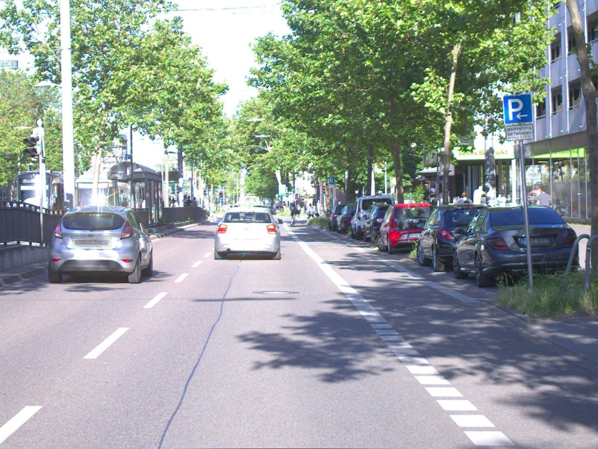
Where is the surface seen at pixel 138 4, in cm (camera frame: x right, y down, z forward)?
(-594, -808, 4736)

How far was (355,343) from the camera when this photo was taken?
45.0 feet

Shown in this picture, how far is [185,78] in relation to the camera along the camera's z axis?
45.5 meters

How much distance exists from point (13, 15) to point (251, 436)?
129ft

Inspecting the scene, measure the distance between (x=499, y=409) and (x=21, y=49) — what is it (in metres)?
38.9

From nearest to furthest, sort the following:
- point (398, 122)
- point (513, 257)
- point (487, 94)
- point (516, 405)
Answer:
point (516, 405) < point (513, 257) < point (487, 94) < point (398, 122)

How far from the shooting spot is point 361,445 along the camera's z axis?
26.1 feet

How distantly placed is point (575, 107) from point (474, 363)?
56.1 m

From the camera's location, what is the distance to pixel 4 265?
24475 millimetres

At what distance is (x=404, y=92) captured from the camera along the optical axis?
39.5m

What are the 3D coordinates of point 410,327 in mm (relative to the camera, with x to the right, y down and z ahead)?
(1356, 1246, 15631)

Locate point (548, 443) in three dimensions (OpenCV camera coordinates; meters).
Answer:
(1.57, 1.36, 8.08)

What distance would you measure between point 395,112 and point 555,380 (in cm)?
2832

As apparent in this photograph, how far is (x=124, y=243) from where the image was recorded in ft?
74.4

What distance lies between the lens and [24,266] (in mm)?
26214

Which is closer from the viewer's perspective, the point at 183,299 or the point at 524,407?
the point at 524,407

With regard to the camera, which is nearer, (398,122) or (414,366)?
(414,366)

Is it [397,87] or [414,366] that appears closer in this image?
[414,366]

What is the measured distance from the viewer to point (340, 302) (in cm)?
1910

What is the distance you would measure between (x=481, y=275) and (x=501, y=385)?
614 inches

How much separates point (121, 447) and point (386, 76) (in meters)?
35.3

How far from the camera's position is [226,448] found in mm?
7734

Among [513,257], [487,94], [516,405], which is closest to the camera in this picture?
[516,405]
